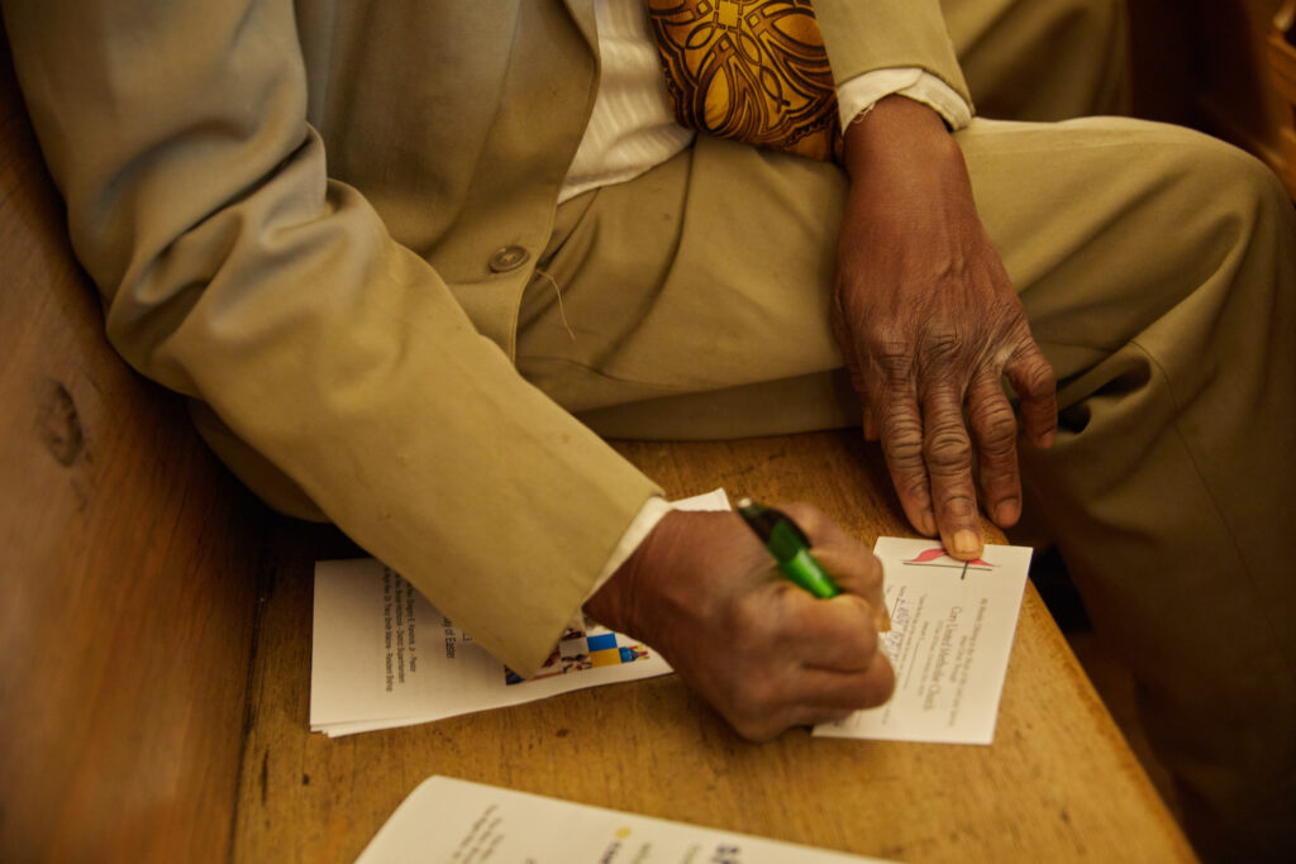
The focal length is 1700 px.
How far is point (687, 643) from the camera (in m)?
0.715
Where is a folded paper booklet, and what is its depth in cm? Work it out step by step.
Position in the image: (439, 657)
Endpoints: (311, 660), (665, 660)
Span in pixels = 665 - 311 = 354 px
Physical span ≈ 16.6 cm
Distance = focal length * physical span / span in pixels = 1700 * 16.6 / 354 = 79.7 cm
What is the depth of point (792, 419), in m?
0.942
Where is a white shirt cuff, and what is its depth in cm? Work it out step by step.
Position in the image: (901, 86)
Endpoints: (838, 90), (966, 101)
Span in pixels = sqrt((966 - 838)^2 + (101 - 90)^2) = 128 px
Physical span ≈ 7.0 cm
Distance = focal length * physical span / span in pixels = 1700 * 7.0 / 128 = 93.0 cm
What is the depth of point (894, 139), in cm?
89.9
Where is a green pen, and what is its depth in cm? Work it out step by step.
Position in the image: (789, 547)
Endpoints: (744, 497), (832, 596)
Span in pixels = sqrt((832 - 744)^2 + (596 - 497)^2) = 132 px
Physical span ≈ 5.5 cm
Distance = focal length * physical span / span in pixels = 1700 * 5.5 / 132 = 70.8 cm
